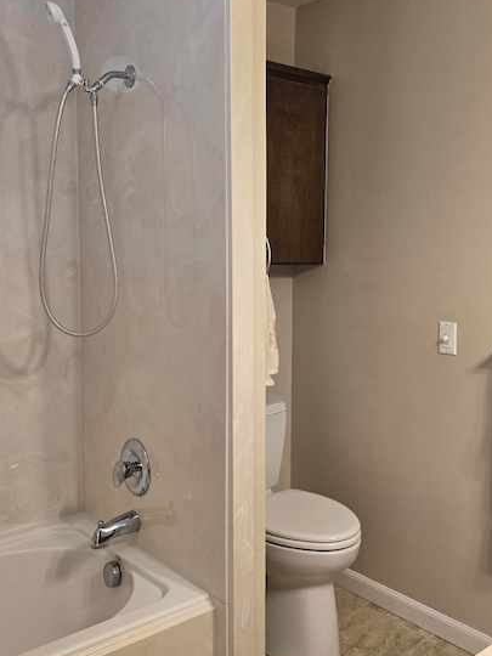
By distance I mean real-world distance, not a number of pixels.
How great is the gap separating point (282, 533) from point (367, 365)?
0.76 m

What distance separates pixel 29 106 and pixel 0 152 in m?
0.19

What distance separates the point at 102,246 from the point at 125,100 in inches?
19.1

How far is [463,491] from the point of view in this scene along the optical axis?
8.43 ft

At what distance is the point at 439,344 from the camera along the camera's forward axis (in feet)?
8.56

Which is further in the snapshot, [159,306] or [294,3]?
[294,3]

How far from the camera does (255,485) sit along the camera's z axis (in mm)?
2049

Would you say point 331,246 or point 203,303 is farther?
point 331,246

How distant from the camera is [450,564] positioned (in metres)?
2.65

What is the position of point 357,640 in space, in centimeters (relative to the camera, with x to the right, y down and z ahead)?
(41, 113, 272)

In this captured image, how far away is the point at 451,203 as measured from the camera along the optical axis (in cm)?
253

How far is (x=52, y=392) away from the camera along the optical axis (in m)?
2.63

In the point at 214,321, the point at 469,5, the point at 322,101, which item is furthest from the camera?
the point at 322,101

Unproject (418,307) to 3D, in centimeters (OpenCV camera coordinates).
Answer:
(63, -7, 268)

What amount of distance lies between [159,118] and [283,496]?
1485 mm

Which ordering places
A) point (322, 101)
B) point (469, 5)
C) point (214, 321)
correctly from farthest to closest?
point (322, 101) → point (469, 5) → point (214, 321)

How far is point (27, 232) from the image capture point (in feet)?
8.24

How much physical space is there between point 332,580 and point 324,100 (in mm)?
1848

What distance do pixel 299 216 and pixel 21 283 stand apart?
43.3 inches

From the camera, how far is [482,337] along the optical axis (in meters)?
2.46

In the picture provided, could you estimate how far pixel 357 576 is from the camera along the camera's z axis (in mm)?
3035

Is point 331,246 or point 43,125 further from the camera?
point 331,246

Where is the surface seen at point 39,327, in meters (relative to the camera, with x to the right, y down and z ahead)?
(-0.70, 0.00, 2.57)
